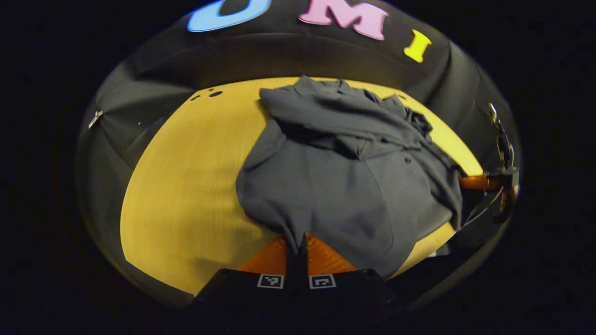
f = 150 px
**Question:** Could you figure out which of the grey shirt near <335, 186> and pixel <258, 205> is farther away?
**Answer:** The grey shirt near <335, 186>

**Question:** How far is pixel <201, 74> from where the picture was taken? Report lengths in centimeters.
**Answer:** 39.4 cm

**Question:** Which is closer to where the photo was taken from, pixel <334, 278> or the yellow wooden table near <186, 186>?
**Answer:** Pixel <334, 278>

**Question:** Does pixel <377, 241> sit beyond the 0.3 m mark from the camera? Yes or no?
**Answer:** No

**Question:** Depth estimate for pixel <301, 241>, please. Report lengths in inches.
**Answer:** 5.1 in

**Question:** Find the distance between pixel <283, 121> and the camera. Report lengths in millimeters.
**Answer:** 255 mm

